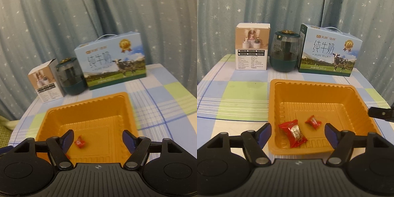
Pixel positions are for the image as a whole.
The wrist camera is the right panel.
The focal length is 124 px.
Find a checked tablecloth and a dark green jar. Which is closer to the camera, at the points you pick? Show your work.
Checked tablecloth: pixel (235, 93), depth ≈ 36.7 cm
Dark green jar: pixel (284, 51), depth ≈ 44.9 cm
Compare the depths: 36.7 < 44.9
Closer to the camera: checked tablecloth
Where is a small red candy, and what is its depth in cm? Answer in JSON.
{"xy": [313, 121], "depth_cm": 31.4}
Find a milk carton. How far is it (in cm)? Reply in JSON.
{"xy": [329, 51], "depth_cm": 50.0}
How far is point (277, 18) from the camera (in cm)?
60.5
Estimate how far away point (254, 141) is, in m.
0.081
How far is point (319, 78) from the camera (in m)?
0.532
